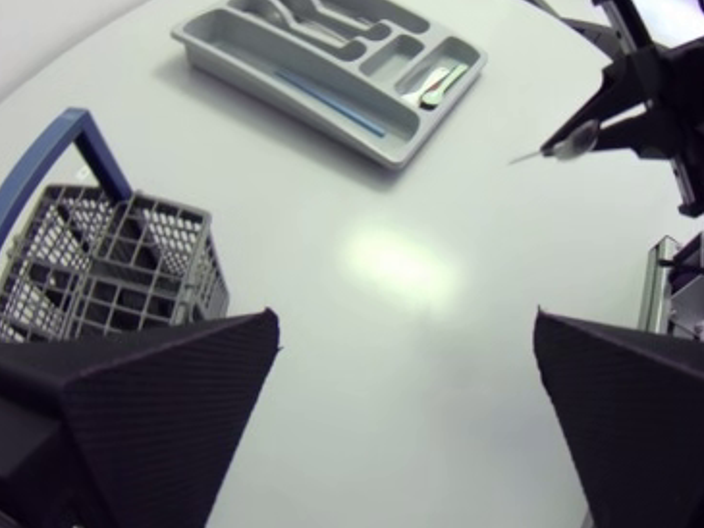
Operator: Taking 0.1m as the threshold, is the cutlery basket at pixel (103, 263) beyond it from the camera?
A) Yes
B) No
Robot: A) Yes
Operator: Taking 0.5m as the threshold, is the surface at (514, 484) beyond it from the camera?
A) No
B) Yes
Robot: A) No
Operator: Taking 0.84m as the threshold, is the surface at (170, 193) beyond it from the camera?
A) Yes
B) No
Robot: B) No
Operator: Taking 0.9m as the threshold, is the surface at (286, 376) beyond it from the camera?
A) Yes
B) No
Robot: B) No
